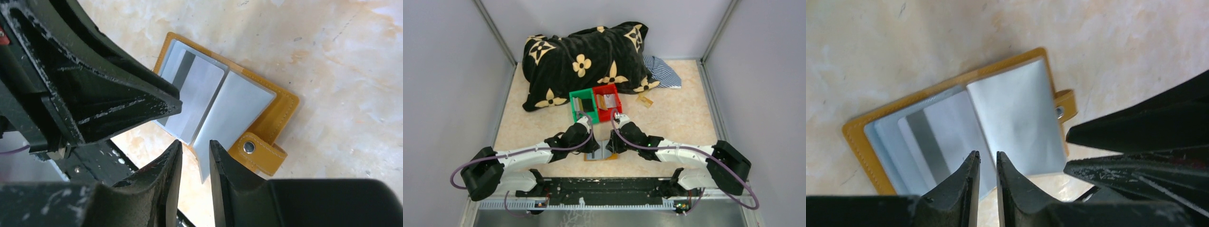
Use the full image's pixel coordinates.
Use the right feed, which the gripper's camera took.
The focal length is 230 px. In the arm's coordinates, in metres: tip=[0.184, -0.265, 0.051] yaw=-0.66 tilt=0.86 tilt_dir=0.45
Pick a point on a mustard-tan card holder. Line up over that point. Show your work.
Mustard-tan card holder: at (1008, 114)
Where the gripper would land: (969, 148)
Gap right in the picture ≈ 0.027 m
Gap up in the picture ≈ 0.025 m
Picture right, in the arm's axes = (cos(yaw), sin(yaw)) = (cos(-0.66), sin(-0.66)) = (0.790, -0.613)
Picture up, in the arm's axes = (-sin(yaw), cos(yaw)) = (0.613, 0.790)
Move = gap right * picture right + gap up * picture up = 0.027 * (0.790, -0.613) + 0.025 * (0.613, 0.790) = (0.037, 0.003) m
New position = tip + move = (0.184, -0.265) + (0.037, 0.003) = (0.221, -0.262) m
Length of the move = sqrt(0.037^2 + 0.003^2) = 0.037 m
Already lined up (within 0.02 m)? 0.037 >= 0.02, so no
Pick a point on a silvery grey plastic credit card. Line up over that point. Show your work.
Silvery grey plastic credit card: at (939, 133)
Where the gripper would land: (969, 148)
Gap right in the picture ≈ -0.024 m
Gap up in the picture ≈ 0.013 m
Picture right, in the arm's axes = (cos(yaw), sin(yaw)) = (cos(-0.66), sin(-0.66)) = (0.790, -0.613)
Picture up, in the arm's axes = (-sin(yaw), cos(yaw)) = (0.613, 0.790)
Move = gap right * picture right + gap up * picture up = -0.024 * (0.790, -0.613) + 0.013 * (0.613, 0.790) = (-0.011, 0.025) m
New position = tip + move = (0.184, -0.265) + (-0.011, 0.025) = (0.173, -0.240) m
Length of the move = sqrt((-0.011)^2 + 0.025^2) = 0.027 m
Already lined up (within 0.02 m)? 0.027 >= 0.02, so no
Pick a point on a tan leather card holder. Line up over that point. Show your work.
Tan leather card holder: at (1008, 69)
Where the gripper would land: (969, 148)
Gap right in the picture ≈ 0.027 m
Gap up in the picture ≈ 0.059 m
Picture right, in the arm's axes = (cos(yaw), sin(yaw)) = (cos(-0.66), sin(-0.66)) = (0.790, -0.613)
Picture up, in the arm's axes = (-sin(yaw), cos(yaw)) = (0.613, 0.790)
Move = gap right * picture right + gap up * picture up = 0.027 * (0.790, -0.613) + 0.059 * (0.613, 0.790) = (0.057, 0.030) m
New position = tip + move = (0.184, -0.265) + (0.057, 0.030) = (0.241, -0.235) m
Length of the move = sqrt(0.057^2 + 0.030^2) = 0.064 m
Already lined up (within 0.02 m)? 0.064 >= 0.02, so no
